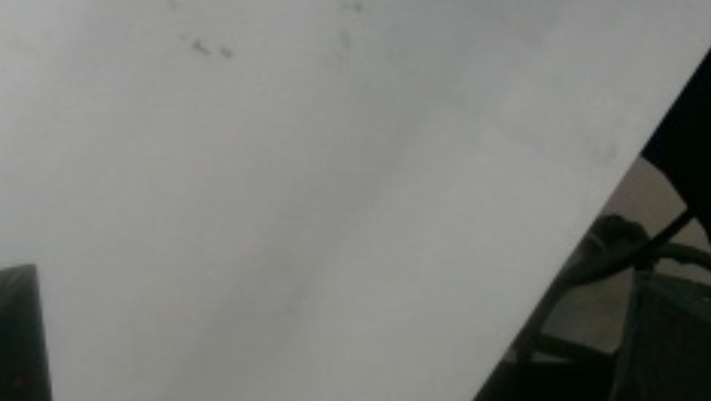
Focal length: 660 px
the spot at (302, 4) distance to camera - 26 centimetres
measured depth of the spot at (214, 132) - 25 centimetres
camera-to-spot at (308, 162) distance - 26 centimetres
the spot at (53, 238) camera distance - 24 centimetres
depth of the spot at (299, 186) - 26 centimetres
the spot at (402, 22) camera distance - 27 centimetres
